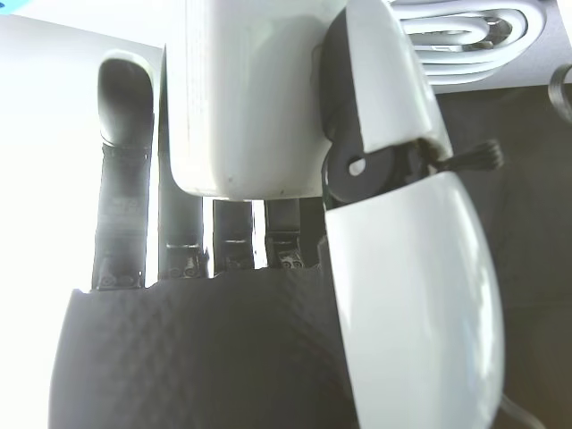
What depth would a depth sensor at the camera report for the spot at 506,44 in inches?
7.2 inches
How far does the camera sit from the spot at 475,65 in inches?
7.9 inches
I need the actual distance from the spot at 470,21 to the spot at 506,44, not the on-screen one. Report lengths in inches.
1.7 inches
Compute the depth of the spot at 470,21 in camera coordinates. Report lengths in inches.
6.5 inches
